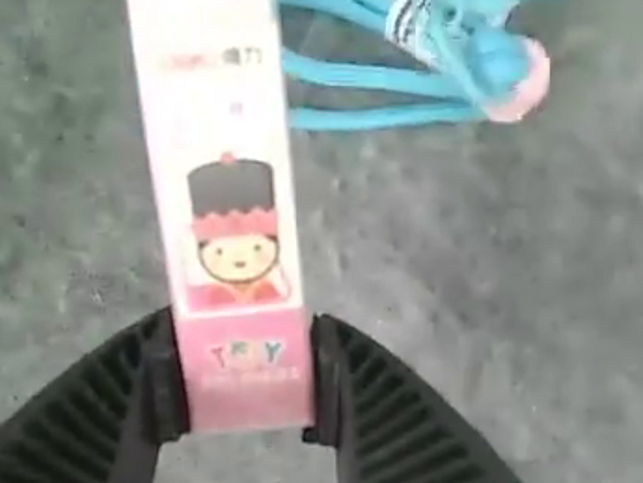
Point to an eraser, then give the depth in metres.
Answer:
(213, 172), 0.110 metres

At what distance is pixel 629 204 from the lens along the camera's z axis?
9.72 inches

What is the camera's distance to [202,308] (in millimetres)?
117

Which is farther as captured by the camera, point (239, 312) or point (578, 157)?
point (578, 157)

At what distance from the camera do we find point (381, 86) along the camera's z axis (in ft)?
0.75

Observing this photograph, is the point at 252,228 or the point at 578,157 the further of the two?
the point at 578,157

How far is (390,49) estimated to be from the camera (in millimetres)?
231

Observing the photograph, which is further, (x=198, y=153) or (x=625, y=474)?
(x=625, y=474)

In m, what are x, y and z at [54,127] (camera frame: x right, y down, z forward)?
(-0.073, -0.031, 0.226)

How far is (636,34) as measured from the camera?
0.24 m

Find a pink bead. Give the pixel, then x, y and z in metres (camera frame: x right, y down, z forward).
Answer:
(528, 88), at (0.054, -0.040, 0.221)

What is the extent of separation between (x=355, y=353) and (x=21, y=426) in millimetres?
47

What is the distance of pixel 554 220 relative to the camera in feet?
0.81

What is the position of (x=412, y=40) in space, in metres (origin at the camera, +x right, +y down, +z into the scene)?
(0.025, -0.055, 0.229)

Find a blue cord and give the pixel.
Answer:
(360, 77)

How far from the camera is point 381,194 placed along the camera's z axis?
0.24 metres

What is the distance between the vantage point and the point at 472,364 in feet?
0.82

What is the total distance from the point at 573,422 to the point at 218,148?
18.3cm

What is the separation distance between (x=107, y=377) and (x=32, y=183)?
0.13 m

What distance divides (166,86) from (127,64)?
0.13 metres
